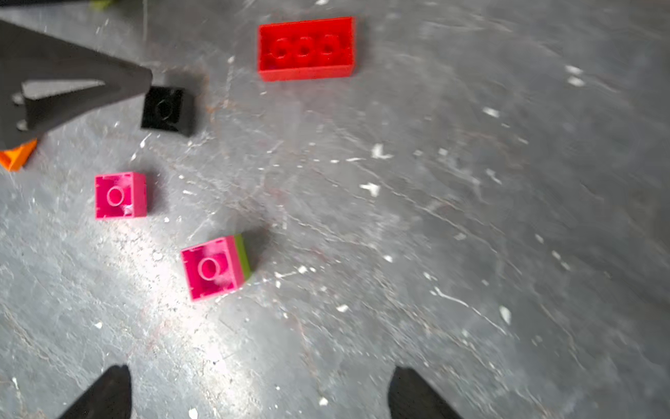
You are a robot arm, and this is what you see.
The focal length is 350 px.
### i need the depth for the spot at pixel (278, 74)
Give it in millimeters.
232 millimetres

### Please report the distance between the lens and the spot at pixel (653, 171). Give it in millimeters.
255 millimetres

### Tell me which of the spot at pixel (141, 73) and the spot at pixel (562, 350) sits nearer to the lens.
the spot at pixel (141, 73)

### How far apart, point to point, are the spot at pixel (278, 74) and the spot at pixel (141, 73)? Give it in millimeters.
90 millimetres

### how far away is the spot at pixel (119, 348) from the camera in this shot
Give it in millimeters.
249 millimetres

